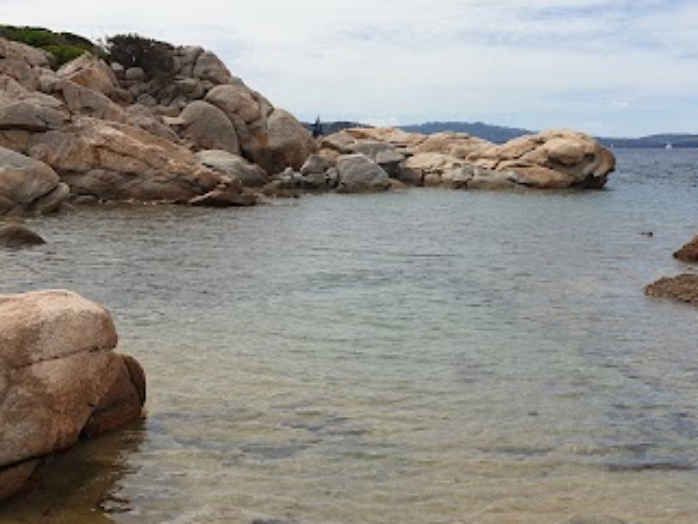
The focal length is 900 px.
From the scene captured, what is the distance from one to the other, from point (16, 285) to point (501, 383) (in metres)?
11.6

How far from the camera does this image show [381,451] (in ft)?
32.6

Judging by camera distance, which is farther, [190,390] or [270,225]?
[270,225]

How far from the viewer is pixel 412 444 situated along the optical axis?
10.1m

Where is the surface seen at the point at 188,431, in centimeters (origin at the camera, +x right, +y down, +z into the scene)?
(-181, 192, 1049)

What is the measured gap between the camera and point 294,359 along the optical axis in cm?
1394

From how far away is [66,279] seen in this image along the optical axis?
2072cm

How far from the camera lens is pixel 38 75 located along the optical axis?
153ft

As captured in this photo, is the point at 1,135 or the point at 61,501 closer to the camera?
the point at 61,501

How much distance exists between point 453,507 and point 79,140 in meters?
35.3

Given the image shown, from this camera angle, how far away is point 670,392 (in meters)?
12.5

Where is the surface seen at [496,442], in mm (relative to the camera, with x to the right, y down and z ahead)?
(1703, 2071, 10246)

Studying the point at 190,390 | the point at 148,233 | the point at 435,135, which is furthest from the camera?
the point at 435,135

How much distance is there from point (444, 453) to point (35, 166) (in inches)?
1145

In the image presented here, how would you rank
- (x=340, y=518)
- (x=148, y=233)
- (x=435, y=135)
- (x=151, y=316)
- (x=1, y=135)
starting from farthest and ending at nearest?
(x=435, y=135)
(x=1, y=135)
(x=148, y=233)
(x=151, y=316)
(x=340, y=518)

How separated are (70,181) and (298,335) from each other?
27226 mm

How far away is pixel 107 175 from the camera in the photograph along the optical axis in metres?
40.8

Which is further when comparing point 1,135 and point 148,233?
point 1,135

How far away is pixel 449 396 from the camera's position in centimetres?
1202

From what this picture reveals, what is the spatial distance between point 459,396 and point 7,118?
3243cm

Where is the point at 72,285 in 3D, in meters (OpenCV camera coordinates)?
(-5.83, 0.50, 19.81)

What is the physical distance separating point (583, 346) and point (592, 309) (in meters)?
3.78

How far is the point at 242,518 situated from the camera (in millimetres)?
8253
